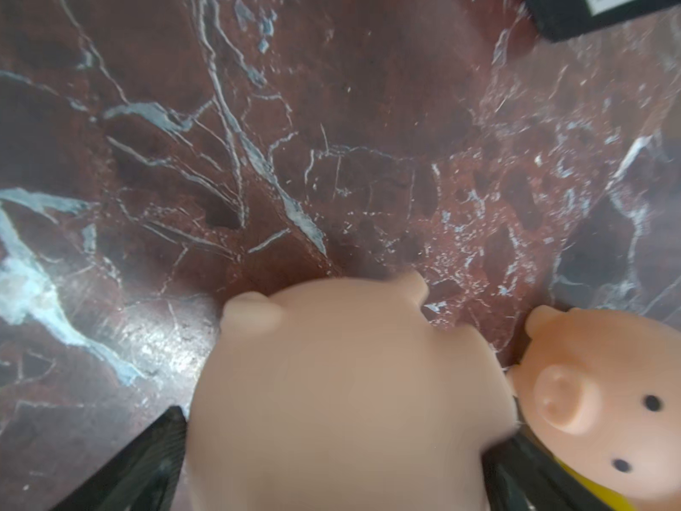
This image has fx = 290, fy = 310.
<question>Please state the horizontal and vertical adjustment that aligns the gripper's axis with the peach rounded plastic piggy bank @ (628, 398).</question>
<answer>right 16.3 centimeters, down 4.6 centimeters</answer>
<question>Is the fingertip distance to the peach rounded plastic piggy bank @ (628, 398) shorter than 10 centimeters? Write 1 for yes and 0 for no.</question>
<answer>0</answer>
